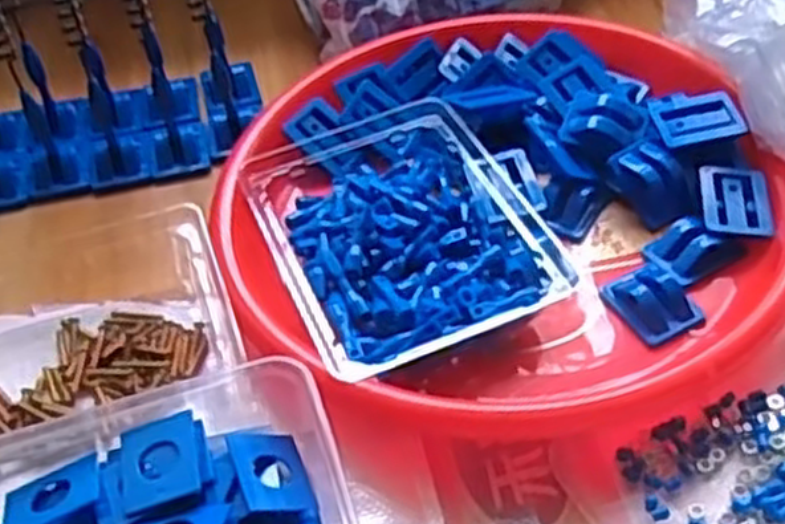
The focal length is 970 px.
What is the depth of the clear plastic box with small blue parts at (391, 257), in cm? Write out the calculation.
Edge pixels: (293, 304), (537, 202)
True span ≈ 13.5 cm
Apparent span = √((537 − 293)² + (304 − 202)²) = 264 px
Distance = focal length × true span ÷ apparent span = 970 × 13.5 ÷ 264 = 49.6 cm
